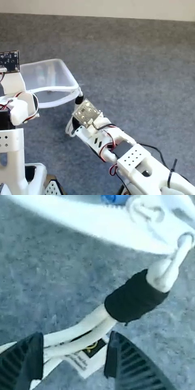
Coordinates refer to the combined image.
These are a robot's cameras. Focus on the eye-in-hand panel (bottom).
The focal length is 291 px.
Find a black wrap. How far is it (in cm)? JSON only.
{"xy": [132, 299], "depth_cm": 13.1}
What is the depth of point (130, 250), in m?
0.234
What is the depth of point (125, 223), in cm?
10.2
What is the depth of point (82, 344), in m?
0.152
